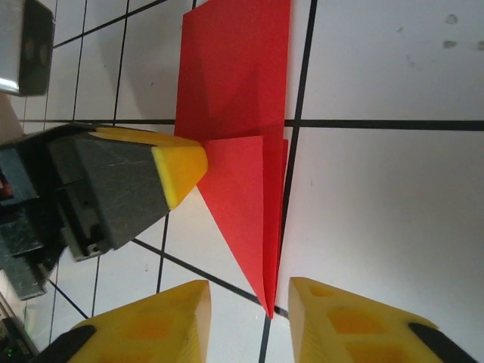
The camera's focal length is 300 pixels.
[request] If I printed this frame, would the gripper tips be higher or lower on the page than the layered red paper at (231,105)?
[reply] The gripper tips are lower in the frame.
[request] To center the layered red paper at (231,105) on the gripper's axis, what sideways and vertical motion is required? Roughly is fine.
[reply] The sideways and vertical offset from the gripper's axis to the layered red paper at (231,105) is 0.01 m left and 0.03 m up.
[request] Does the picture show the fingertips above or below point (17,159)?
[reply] The fingertips appear below point (17,159) in the picture.
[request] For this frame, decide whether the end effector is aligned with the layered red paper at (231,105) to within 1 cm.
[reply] No.
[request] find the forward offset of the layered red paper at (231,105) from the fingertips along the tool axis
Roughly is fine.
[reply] The forward distance from the fingertips along the gripper's axis to the layered red paper at (231,105) is 0.12 m.
